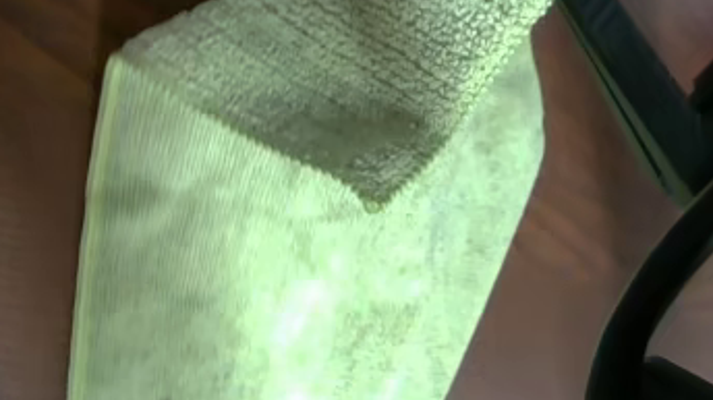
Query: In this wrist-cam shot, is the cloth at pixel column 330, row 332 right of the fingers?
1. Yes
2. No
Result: 1.
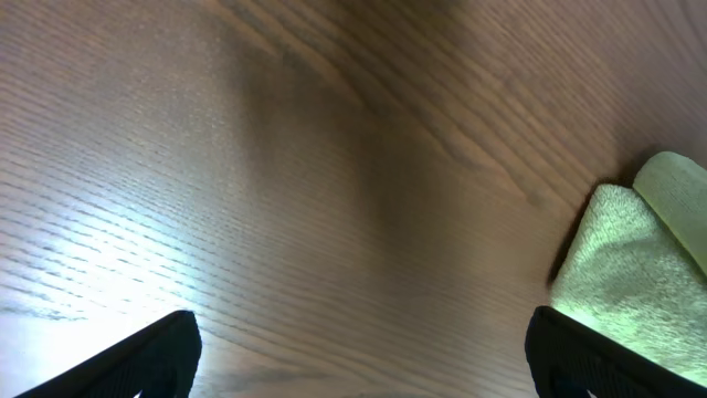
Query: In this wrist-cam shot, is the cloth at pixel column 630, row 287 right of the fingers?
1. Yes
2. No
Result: 1.
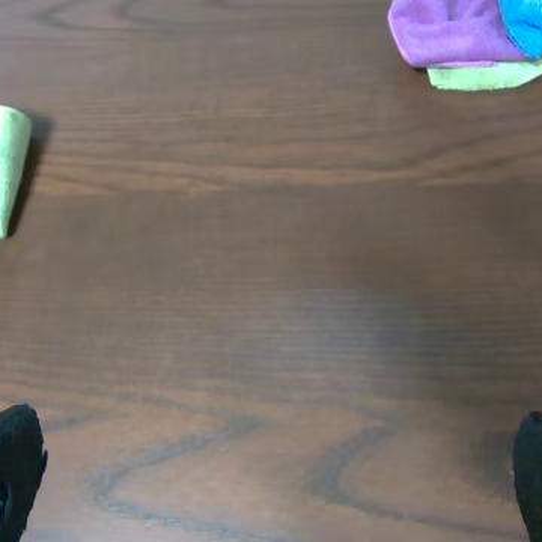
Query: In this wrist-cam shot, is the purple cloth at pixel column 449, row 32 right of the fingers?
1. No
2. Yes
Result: 2.
